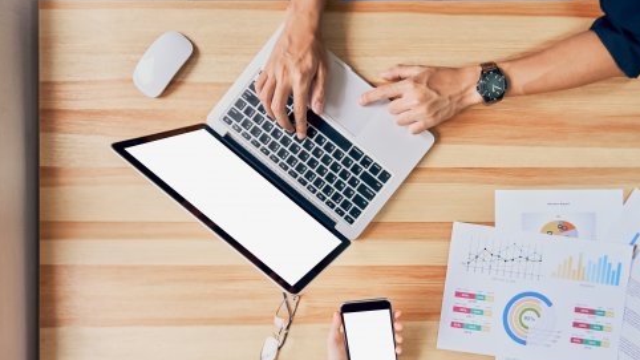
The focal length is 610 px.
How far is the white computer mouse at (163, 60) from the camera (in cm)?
95.7
